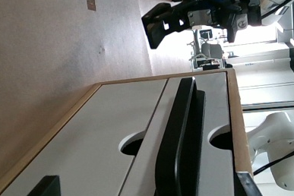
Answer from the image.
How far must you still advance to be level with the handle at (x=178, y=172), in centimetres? 1.4 centimetres
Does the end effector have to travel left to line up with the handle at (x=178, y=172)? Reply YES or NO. NO
